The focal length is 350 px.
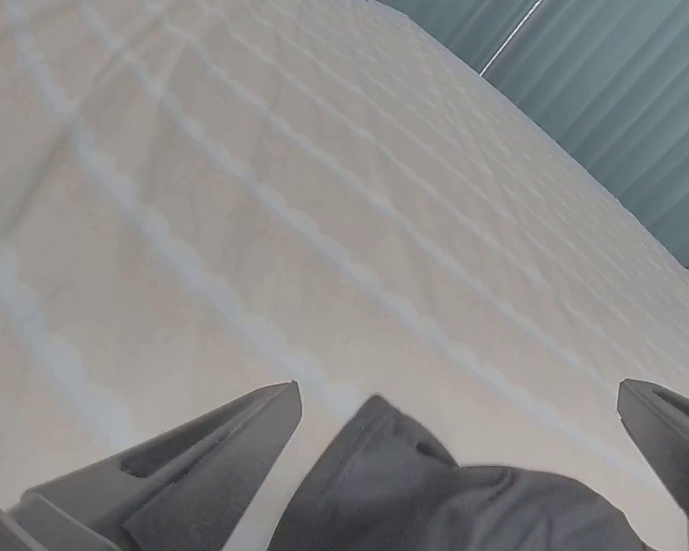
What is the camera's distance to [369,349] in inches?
8.21

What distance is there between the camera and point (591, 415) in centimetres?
24.4

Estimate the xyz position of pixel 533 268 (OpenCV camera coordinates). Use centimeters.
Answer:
(20.2, -0.3, 34.4)

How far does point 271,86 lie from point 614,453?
18.16 inches

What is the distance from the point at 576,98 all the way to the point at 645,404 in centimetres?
142.0

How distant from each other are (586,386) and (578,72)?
4.191 ft

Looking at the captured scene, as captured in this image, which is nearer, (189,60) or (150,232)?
(150,232)

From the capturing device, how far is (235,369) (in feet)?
0.56

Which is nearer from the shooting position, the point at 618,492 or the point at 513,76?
the point at 618,492

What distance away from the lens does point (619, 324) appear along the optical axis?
0.36 meters

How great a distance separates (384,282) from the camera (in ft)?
0.80

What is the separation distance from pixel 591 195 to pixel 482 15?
2.944 feet

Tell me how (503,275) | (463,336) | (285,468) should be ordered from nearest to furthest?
(285,468) → (463,336) → (503,275)

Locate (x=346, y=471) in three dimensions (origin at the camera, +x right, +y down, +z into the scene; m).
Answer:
(-0.003, 0.089, 0.155)

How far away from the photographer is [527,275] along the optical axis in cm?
33.0

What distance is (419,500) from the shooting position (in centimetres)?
15.6

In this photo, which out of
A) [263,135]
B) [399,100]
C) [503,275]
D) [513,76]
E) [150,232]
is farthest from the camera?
[513,76]

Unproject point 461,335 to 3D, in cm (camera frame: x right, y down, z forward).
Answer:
(8.2, 4.5, 24.4)

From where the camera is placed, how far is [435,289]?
0.26 m

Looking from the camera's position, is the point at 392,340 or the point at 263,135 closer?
the point at 392,340

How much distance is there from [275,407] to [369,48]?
601 mm

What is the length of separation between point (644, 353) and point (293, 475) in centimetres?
44.6

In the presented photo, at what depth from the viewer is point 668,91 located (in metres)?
0.80
